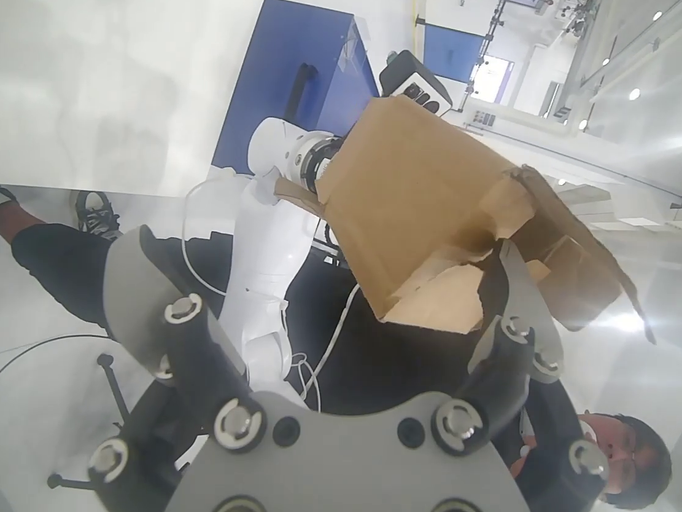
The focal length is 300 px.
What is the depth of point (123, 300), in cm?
8.1
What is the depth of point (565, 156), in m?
5.314
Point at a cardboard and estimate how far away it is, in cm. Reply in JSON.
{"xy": [415, 200], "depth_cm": 13.2}
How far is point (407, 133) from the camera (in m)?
0.147
